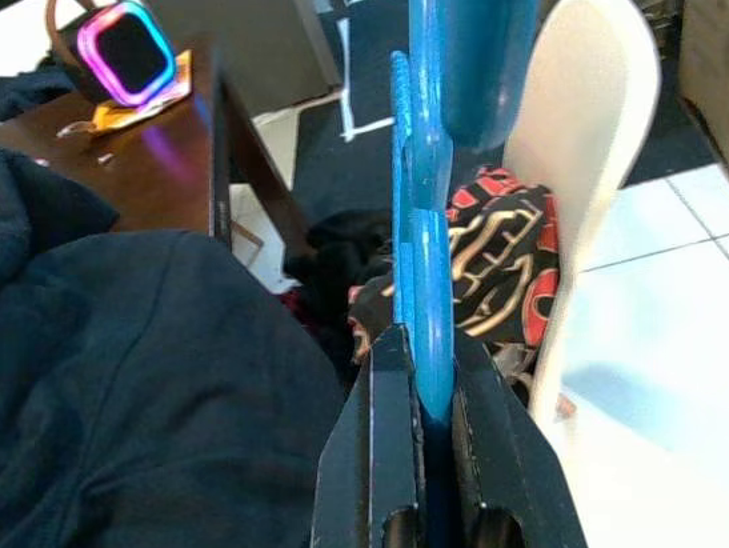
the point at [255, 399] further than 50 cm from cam No.
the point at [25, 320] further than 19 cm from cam Yes.
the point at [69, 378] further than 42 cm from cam No.
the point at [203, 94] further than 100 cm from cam No.
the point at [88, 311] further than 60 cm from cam No.
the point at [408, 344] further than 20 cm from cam No.
